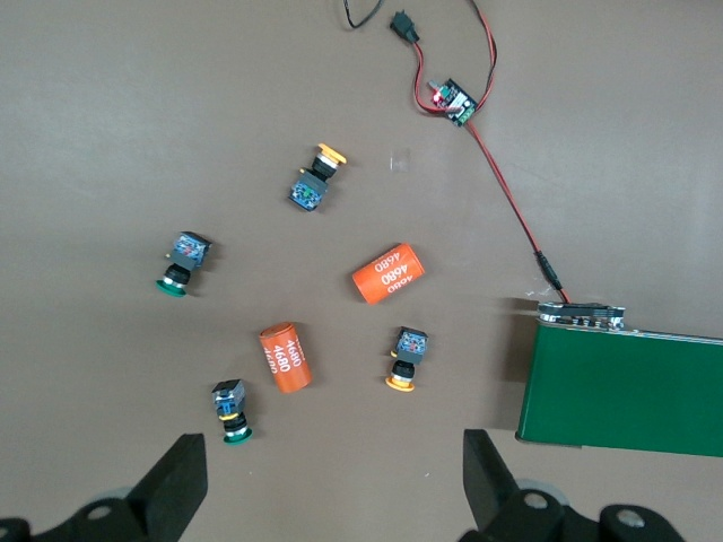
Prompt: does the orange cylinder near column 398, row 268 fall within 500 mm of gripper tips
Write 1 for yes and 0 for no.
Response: 1

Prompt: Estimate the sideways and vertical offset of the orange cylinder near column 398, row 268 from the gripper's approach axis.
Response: right 50 mm; up 39 mm

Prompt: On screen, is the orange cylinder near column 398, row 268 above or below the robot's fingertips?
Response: above

